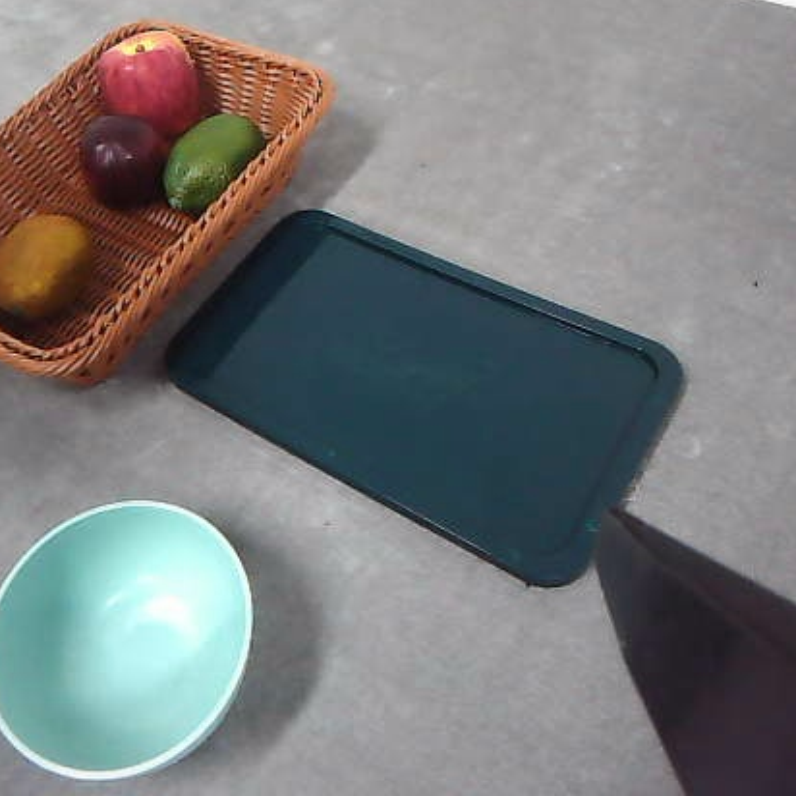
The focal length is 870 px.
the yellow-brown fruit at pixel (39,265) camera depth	53 cm
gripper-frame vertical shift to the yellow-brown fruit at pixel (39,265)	8 cm down
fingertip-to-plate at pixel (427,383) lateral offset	9 cm to the right
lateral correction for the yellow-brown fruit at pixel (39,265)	left
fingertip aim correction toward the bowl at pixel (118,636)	8 cm to the left, 22 cm down
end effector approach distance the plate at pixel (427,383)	35 cm
